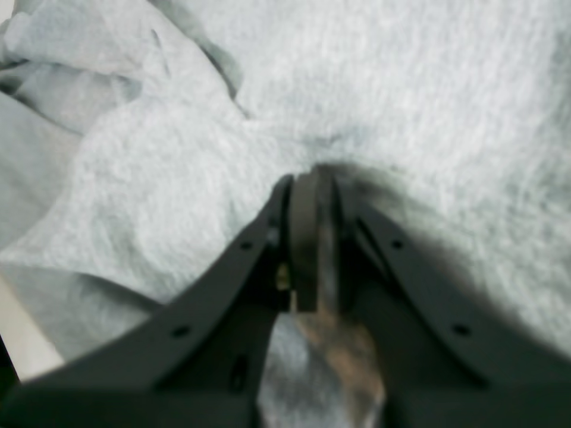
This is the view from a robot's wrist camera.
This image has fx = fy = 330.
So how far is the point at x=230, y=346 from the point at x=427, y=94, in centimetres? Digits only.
9.6
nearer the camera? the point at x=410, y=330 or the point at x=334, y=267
point at x=410, y=330
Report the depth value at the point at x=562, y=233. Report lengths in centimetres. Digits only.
8.1
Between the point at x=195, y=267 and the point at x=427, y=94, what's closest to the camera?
point at x=427, y=94
